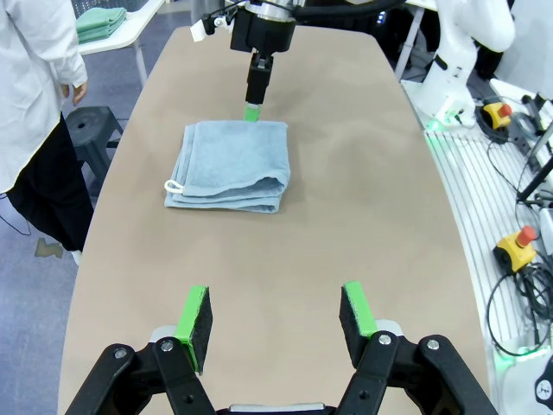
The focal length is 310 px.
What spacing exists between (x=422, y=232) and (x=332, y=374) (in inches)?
10.28

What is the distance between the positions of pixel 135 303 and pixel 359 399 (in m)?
0.38

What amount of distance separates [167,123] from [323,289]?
413mm

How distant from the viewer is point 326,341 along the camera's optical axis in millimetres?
367

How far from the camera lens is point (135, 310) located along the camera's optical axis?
0.37 metres

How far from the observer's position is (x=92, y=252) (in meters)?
0.41

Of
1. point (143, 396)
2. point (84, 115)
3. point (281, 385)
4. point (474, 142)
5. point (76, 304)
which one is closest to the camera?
point (143, 396)

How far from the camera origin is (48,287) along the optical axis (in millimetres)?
1216

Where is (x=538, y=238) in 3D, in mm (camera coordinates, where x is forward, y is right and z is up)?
(629, 711, -68)

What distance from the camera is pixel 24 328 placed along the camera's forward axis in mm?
1091

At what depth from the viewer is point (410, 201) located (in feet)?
1.61

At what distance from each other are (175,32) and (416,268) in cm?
86.4

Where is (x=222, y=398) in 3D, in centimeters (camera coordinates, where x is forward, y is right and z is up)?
(32.2, -6.2, -21.8)

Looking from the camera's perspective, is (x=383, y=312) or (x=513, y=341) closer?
(x=383, y=312)

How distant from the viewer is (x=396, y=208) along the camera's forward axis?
0.48 m

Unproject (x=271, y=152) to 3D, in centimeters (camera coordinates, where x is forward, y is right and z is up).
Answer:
(52.6, -0.6, 10.2)

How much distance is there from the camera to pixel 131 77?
2.10 meters

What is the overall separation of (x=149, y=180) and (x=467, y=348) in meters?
0.56

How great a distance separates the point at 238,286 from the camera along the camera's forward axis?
1.312ft

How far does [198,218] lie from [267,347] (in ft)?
0.68

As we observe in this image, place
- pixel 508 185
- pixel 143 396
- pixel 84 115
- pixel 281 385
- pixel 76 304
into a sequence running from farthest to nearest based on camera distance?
1. pixel 84 115
2. pixel 508 185
3. pixel 76 304
4. pixel 281 385
5. pixel 143 396

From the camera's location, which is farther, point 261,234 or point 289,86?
point 289,86

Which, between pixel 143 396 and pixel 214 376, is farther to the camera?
pixel 214 376
